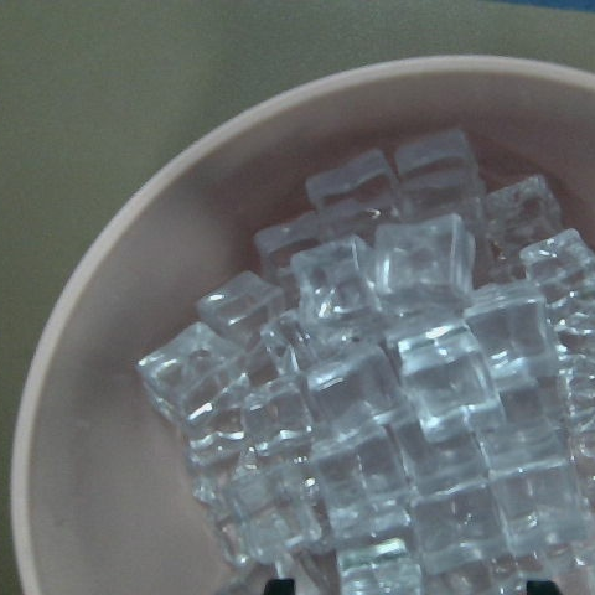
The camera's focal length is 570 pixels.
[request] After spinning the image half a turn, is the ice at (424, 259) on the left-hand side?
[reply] yes
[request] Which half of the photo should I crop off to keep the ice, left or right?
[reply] left
